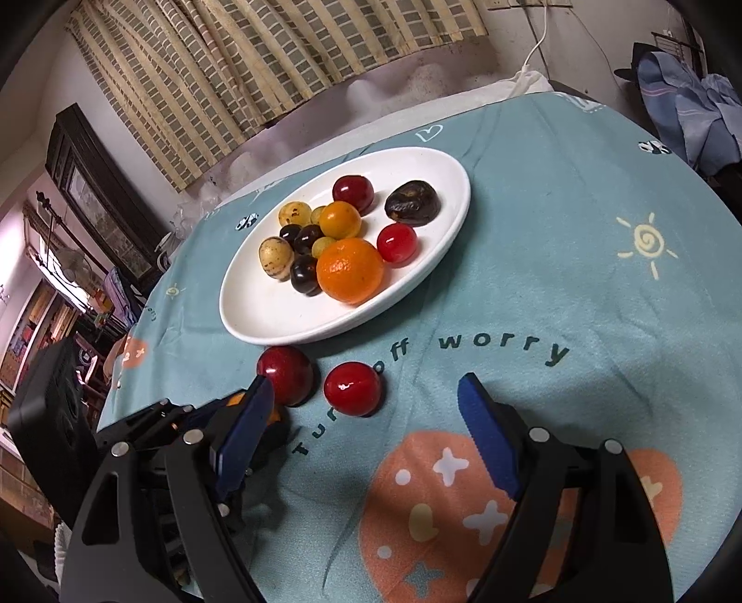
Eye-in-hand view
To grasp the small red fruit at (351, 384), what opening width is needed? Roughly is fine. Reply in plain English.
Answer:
The estimated width of the small red fruit at (351, 384) is 0.03 m.
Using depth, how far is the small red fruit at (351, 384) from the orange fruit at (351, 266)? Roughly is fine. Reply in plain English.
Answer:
Straight-line distance, the small red fruit at (351, 384) to the orange fruit at (351, 266): 0.07 m.
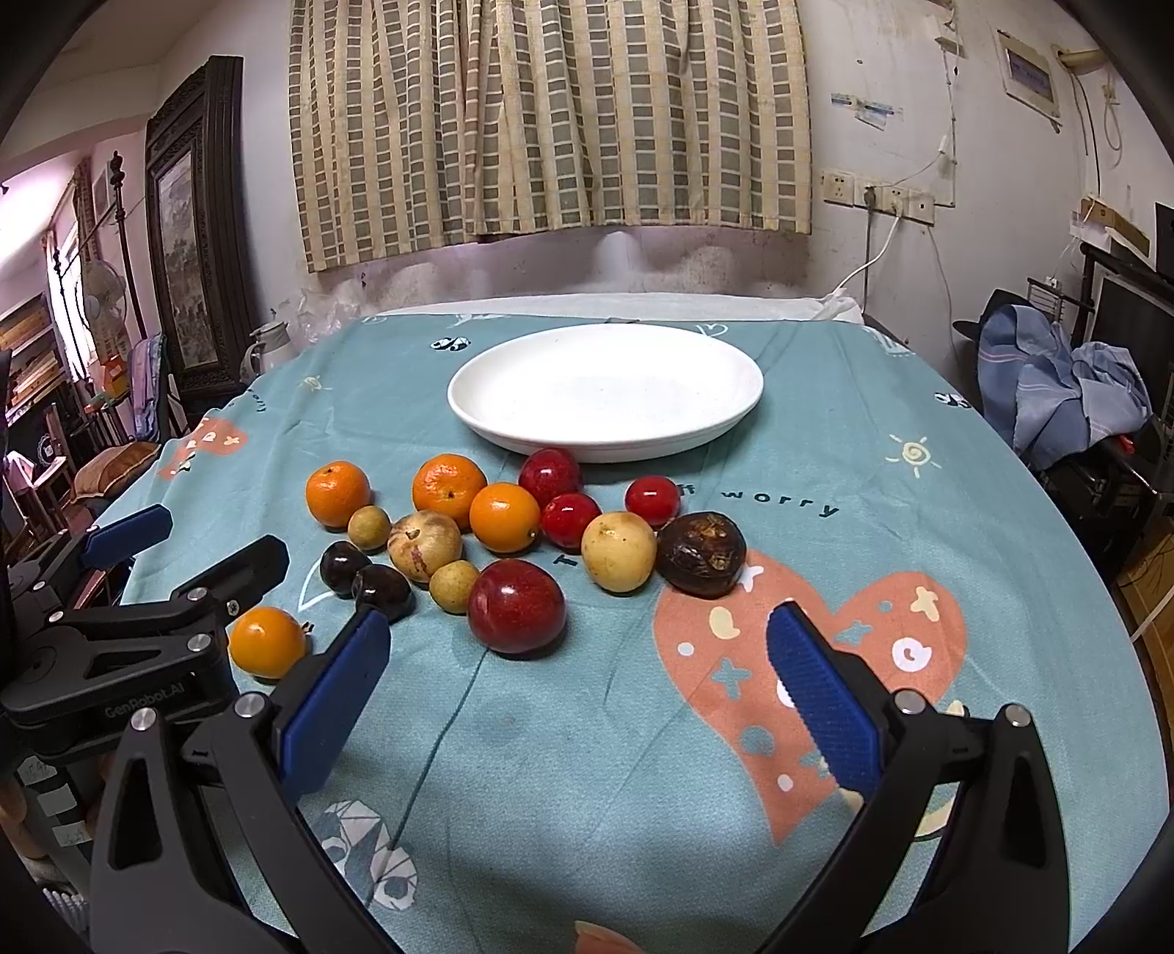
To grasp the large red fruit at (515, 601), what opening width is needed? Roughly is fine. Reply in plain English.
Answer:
The estimated width of the large red fruit at (515, 601) is 0.04 m.
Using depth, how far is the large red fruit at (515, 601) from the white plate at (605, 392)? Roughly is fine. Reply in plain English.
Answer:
Straight-line distance, the large red fruit at (515, 601) to the white plate at (605, 392): 0.26 m.
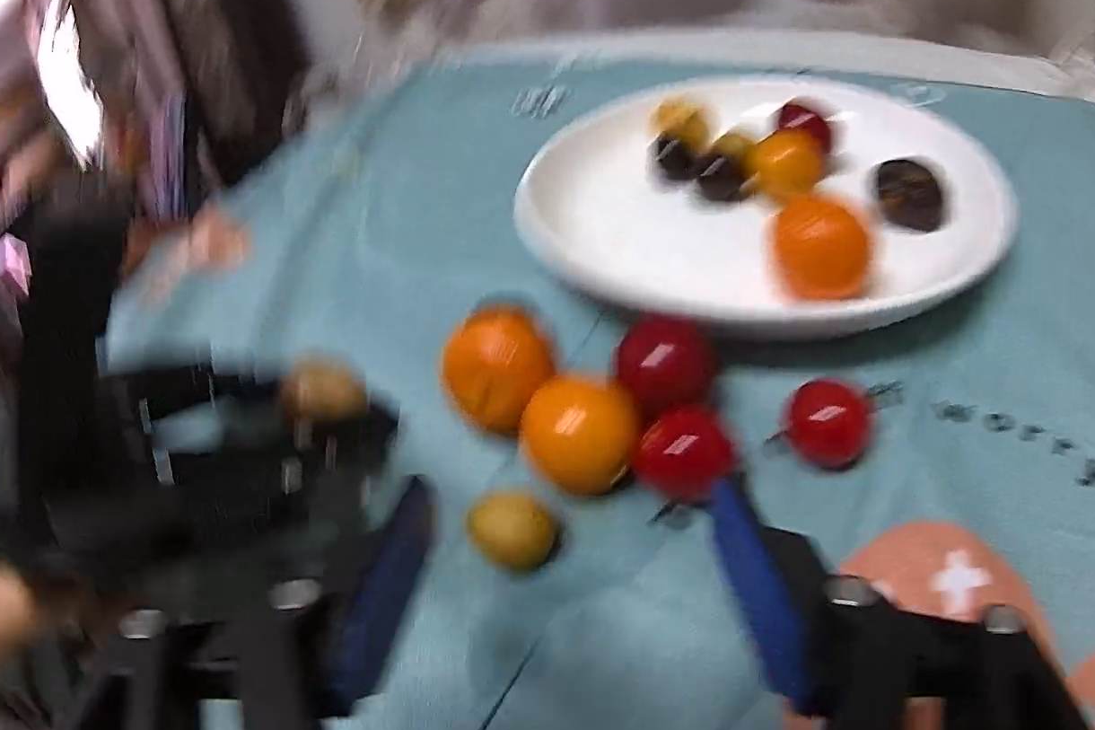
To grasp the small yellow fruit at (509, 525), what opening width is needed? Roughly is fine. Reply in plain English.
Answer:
The estimated width of the small yellow fruit at (509, 525) is 0.03 m.
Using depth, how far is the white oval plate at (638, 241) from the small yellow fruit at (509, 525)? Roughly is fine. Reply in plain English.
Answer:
Straight-line distance, the white oval plate at (638, 241) to the small yellow fruit at (509, 525): 0.17 m.
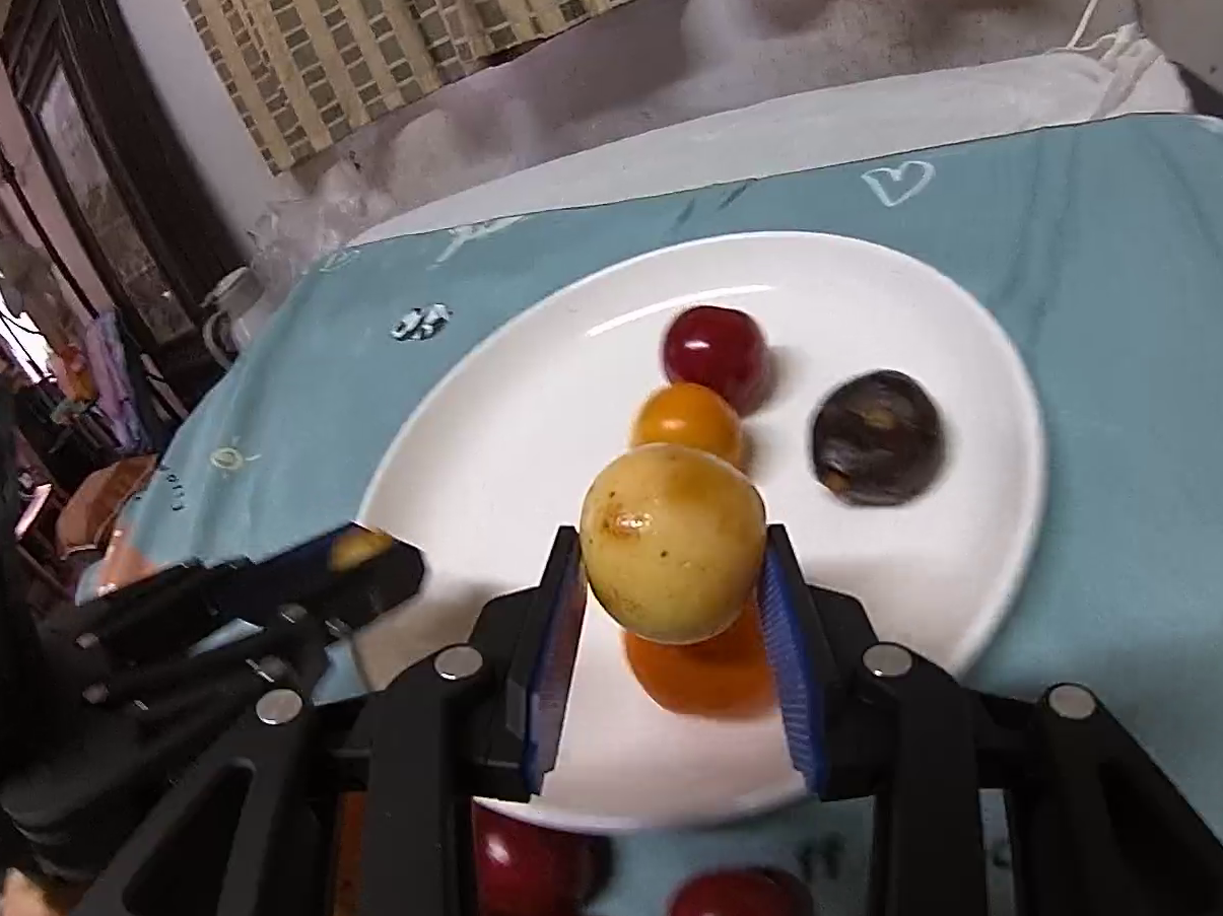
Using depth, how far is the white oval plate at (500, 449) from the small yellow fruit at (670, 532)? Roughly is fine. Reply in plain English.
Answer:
Straight-line distance, the white oval plate at (500, 449) to the small yellow fruit at (670, 532): 0.20 m.
